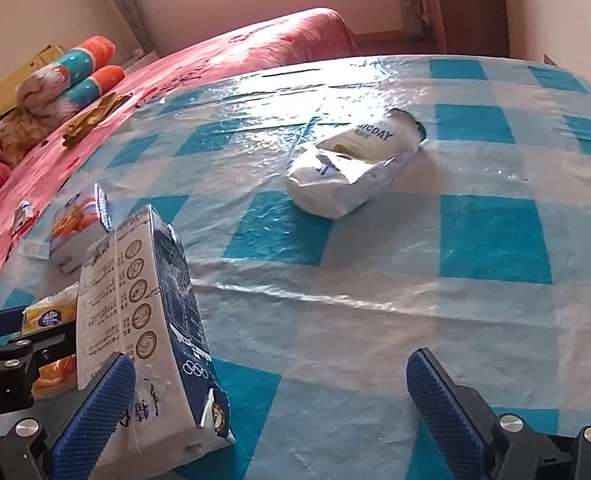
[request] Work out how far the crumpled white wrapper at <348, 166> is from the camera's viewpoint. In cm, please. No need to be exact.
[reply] Estimated at 18 cm.
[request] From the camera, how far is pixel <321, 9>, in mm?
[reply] Close to 1362 mm.
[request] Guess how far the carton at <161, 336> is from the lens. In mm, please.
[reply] 111 mm, roughly.
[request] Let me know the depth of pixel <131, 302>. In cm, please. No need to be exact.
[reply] Roughly 13 cm from the viewpoint.
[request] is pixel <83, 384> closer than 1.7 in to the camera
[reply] no
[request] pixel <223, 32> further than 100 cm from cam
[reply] yes
